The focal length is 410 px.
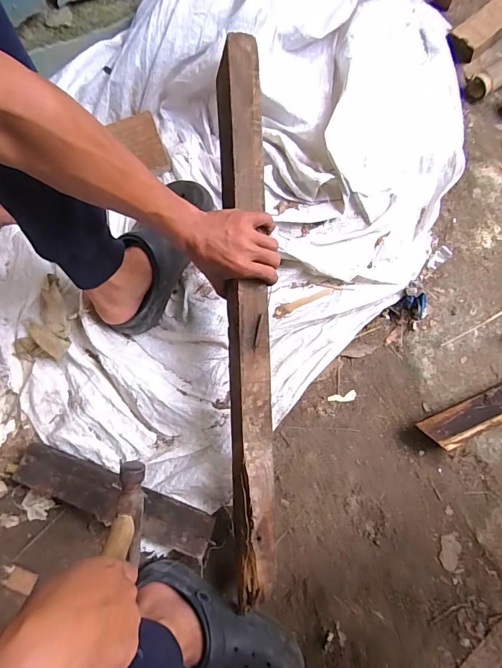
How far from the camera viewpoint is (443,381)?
2.293ft

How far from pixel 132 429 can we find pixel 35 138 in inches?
18.61

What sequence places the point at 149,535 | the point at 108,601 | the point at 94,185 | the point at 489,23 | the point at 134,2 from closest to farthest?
the point at 108,601, the point at 94,185, the point at 149,535, the point at 134,2, the point at 489,23

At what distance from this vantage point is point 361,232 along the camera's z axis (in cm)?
68.5

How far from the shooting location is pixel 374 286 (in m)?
0.70

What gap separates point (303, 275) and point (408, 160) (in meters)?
0.30

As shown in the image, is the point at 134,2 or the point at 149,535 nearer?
the point at 149,535

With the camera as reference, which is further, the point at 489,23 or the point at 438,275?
the point at 489,23

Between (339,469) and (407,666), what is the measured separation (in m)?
0.29

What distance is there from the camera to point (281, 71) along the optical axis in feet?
2.17

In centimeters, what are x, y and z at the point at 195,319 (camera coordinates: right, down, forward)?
(-9.5, -2.6, 69.3)

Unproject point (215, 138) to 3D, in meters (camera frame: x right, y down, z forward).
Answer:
(-0.064, -0.355, 0.737)

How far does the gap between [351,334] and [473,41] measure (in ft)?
2.20

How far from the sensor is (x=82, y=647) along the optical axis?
0.25 metres

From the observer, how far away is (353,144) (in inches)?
27.02

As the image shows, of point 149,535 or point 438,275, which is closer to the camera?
point 149,535

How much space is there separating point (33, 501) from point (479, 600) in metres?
0.72

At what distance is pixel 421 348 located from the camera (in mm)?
711

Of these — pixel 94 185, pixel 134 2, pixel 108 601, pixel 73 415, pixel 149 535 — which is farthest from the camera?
pixel 134 2

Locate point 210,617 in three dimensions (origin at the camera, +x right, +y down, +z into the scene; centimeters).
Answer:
(-5.7, 39.7, 56.8)

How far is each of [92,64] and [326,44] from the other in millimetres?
426

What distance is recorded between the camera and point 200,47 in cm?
67.9

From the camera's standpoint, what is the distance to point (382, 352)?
0.71 m
